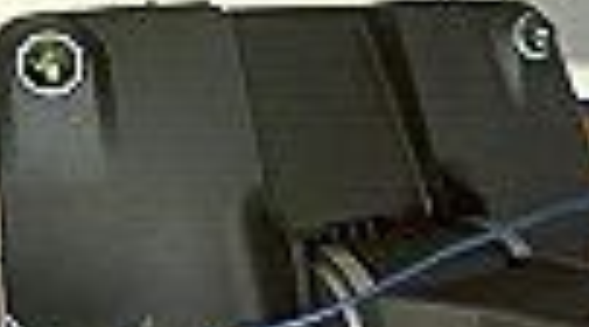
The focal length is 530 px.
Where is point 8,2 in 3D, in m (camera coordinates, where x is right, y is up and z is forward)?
(-0.385, 0.216, 0.662)

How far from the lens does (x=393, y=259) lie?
41.6 cm

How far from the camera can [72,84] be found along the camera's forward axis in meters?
0.42

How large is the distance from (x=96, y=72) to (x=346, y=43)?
0.29 m

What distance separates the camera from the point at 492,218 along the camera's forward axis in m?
0.57

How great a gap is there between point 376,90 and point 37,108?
35.3cm

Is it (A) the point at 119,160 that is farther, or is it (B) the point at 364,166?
(B) the point at 364,166

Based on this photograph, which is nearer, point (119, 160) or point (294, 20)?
point (119, 160)

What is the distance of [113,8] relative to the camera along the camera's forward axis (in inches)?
17.89

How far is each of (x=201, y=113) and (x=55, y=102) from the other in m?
0.13

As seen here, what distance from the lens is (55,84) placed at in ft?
1.36

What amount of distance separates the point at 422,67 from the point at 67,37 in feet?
1.20

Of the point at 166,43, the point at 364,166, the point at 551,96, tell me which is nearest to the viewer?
the point at 166,43

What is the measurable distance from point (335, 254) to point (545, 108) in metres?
0.37

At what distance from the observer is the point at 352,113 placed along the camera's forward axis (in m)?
0.57

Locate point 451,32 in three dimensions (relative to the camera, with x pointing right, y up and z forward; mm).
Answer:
(174, 148, 611)

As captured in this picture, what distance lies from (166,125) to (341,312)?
209 millimetres

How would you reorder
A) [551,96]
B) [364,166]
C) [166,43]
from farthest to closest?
1. [551,96]
2. [364,166]
3. [166,43]

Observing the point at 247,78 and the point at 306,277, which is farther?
the point at 247,78

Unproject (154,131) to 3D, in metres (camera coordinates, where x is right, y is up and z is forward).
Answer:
(-0.122, 0.028, 0.451)

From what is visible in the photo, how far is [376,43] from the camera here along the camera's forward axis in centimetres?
60.7

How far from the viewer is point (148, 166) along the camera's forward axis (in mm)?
444

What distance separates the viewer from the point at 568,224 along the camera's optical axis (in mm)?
628
